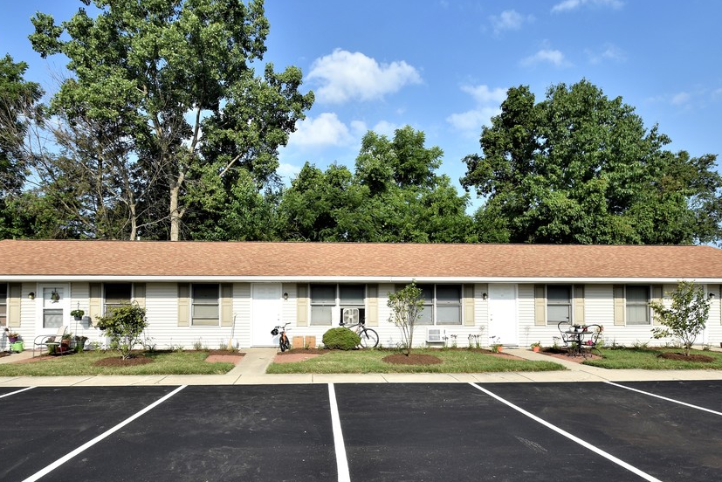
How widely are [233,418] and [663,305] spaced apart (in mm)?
15514

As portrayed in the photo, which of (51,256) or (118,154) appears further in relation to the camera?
(118,154)

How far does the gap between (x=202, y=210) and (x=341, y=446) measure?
27.4 m

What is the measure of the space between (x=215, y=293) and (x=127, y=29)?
23884 millimetres

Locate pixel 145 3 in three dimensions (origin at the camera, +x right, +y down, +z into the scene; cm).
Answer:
(-1448, -1596, 3116)

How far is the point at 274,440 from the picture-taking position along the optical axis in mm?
6994

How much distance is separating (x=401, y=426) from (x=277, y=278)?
32.0ft

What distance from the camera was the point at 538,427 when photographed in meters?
7.81

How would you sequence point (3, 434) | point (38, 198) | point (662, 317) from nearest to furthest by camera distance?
point (3, 434) < point (662, 317) < point (38, 198)

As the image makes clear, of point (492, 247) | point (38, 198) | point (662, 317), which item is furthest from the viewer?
point (38, 198)

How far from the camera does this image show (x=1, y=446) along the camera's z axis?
6.62 m

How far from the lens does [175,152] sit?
102 ft

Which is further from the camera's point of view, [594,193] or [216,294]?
[594,193]

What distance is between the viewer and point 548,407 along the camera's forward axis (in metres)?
9.16

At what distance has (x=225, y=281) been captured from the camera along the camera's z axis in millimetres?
16846

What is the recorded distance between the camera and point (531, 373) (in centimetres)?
1279

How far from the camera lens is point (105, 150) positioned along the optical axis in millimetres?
28761

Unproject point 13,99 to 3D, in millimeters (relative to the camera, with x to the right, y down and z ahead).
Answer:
(-20915, -8479, 27749)

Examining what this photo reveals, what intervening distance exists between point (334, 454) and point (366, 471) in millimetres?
742

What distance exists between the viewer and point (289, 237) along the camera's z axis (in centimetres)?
3078

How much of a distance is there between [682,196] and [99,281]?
3475 cm

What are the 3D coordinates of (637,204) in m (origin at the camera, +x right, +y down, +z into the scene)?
(17.93, -2.35, 30.81)
